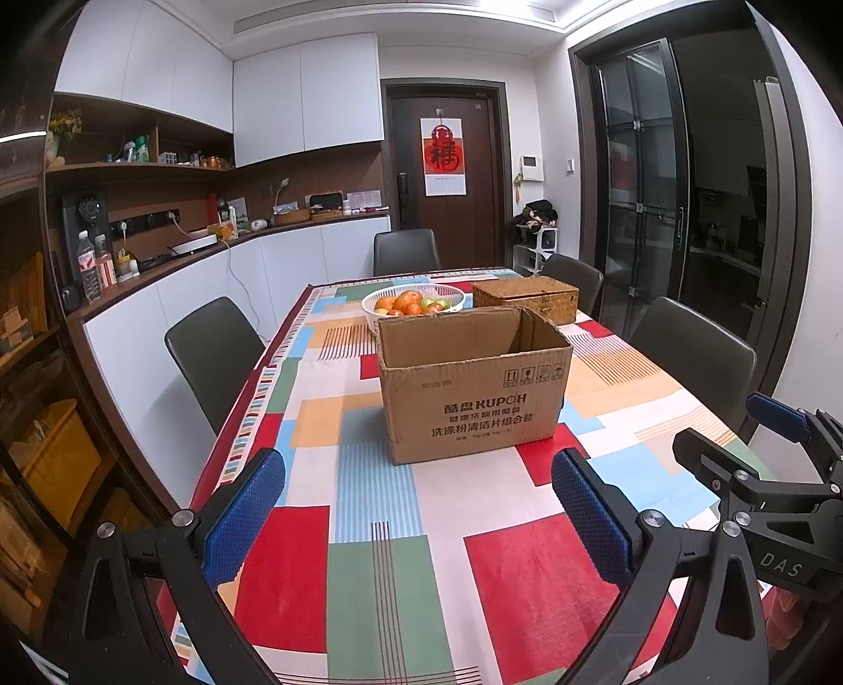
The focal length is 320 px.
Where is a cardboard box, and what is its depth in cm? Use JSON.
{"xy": [469, 381], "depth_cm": 36.0}
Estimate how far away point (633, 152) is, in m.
1.26
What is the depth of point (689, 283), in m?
1.16
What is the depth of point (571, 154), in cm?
173.0
